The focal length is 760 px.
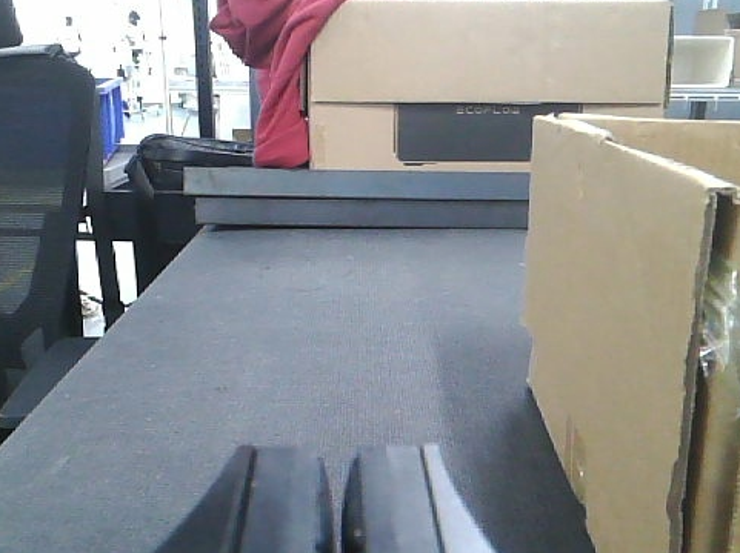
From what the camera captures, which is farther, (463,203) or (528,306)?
(463,203)

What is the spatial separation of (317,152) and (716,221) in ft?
2.455

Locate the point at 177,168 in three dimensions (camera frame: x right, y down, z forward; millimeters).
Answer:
(-328, -186, 1285)

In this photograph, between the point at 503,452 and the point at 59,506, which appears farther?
the point at 503,452

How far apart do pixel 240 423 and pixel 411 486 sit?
1.353 ft

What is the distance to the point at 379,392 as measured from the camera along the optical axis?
535 mm

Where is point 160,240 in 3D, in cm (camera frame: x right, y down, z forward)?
(-36.7, -6.4, 131.6)

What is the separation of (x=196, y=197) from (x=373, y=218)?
0.227m

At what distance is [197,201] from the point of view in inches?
37.60

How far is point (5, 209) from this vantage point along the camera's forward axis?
1.012 meters

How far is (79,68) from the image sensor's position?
1.021 m

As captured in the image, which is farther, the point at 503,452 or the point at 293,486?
the point at 503,452

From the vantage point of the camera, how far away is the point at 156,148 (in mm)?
1294

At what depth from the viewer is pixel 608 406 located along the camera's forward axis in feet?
1.093

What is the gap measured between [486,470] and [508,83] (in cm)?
62.0

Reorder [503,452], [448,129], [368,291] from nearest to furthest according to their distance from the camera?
[503,452] < [368,291] < [448,129]

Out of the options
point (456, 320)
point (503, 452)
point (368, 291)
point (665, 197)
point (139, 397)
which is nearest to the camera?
point (665, 197)

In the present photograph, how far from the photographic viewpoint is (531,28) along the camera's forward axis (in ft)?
3.072

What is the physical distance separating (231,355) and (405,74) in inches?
19.08

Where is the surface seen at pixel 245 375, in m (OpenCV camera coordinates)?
(-0.092, 0.074, 0.559)

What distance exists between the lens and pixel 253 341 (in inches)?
24.41

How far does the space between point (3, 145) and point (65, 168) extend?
0.084m

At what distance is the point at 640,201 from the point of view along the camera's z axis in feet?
0.924
